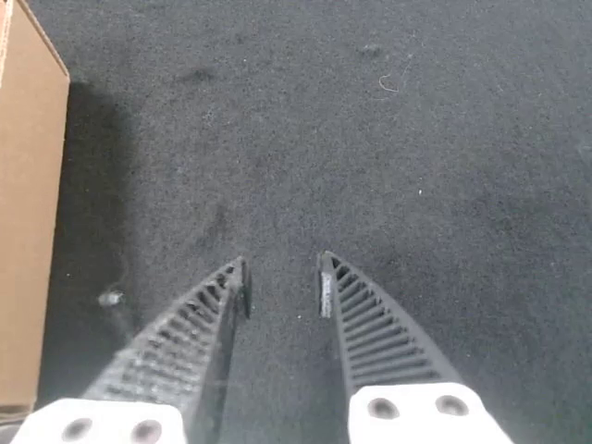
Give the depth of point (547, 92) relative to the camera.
Maybe 0.202 meters.
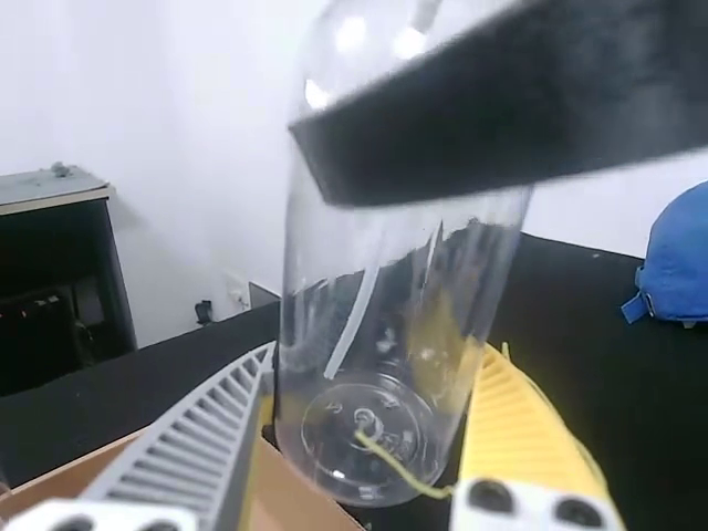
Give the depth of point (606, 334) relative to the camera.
Maybe 0.474 meters.
